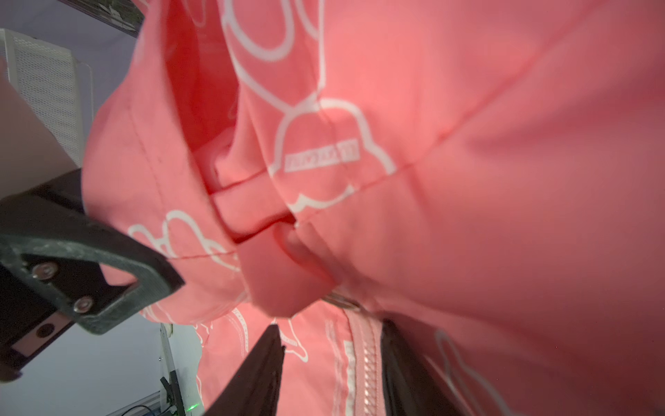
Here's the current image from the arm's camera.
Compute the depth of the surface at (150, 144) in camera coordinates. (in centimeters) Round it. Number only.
7
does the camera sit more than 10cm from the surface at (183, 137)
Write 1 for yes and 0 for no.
0
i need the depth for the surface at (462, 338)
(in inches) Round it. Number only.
3
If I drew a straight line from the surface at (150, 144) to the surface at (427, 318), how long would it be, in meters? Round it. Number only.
0.11
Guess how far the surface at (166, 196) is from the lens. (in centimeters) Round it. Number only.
8
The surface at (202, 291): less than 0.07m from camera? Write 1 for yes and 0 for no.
0
